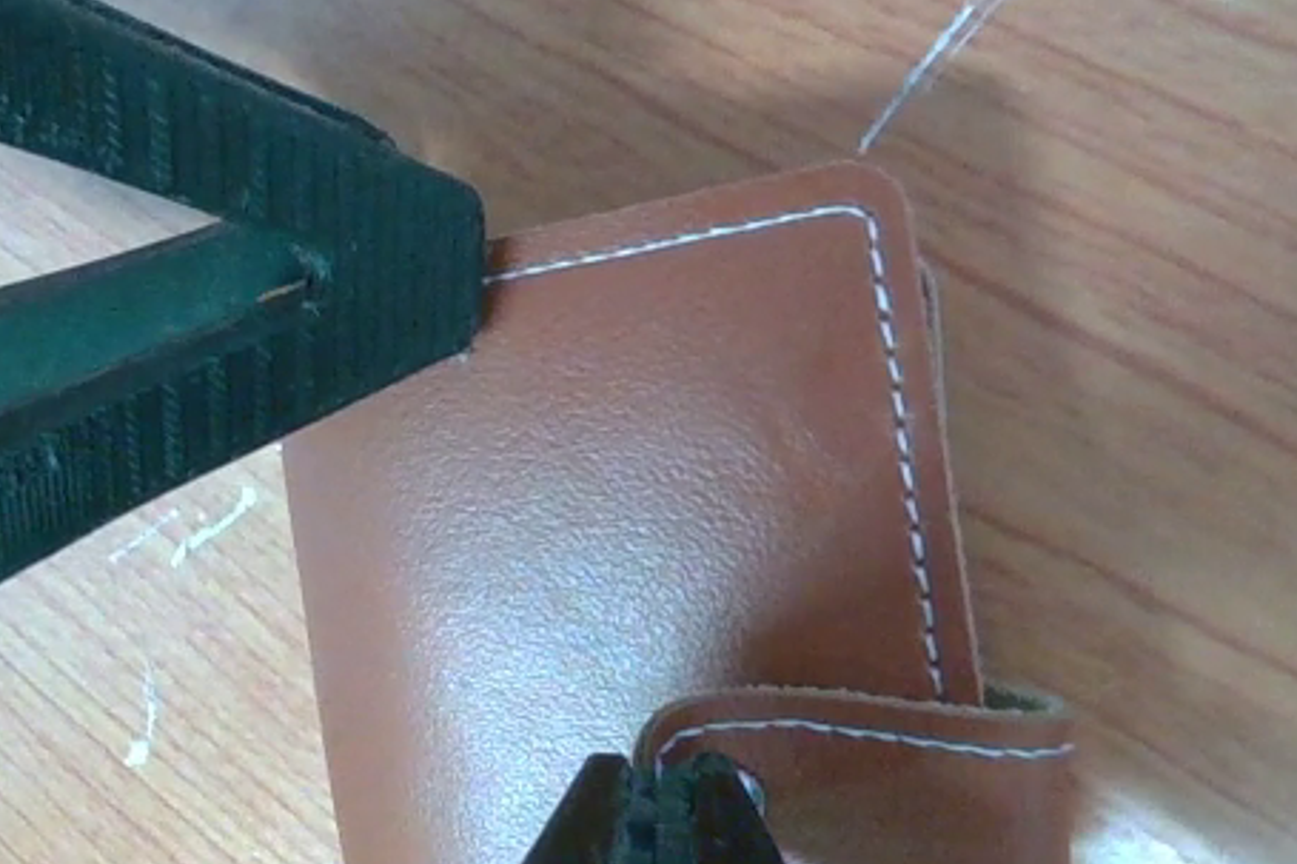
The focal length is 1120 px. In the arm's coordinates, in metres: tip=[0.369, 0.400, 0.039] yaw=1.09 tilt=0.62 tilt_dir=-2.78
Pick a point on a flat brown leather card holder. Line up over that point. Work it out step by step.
Flat brown leather card holder: pixel (597, 537)
Spot straight below the gripper: (778, 709)
Gap right in the image ≈ -0.010 m
Gap up in the image ≈ 0.021 m
Image right, in the arm's axes = (cos(yaw), sin(yaw)) = (cos(1.09), sin(1.09)) = (0.462, 0.887)
Image up, in the arm's axes = (-sin(yaw), cos(yaw)) = (-0.887, 0.462)
Move = gap right × image right + gap up × image up = -0.010 × (0.462, 0.887) + 0.021 × (-0.887, 0.462) = (-0.023, 0.001) m
Target = tip + move = (0.369, 0.400) + (-0.023, 0.001) = (0.346, 0.401) m
Distance to move = √((-0.023)² + 0.001²) = 0.023 m
Lined up already (within 0.02 m)? 0.023 ≥ 0.02, so no
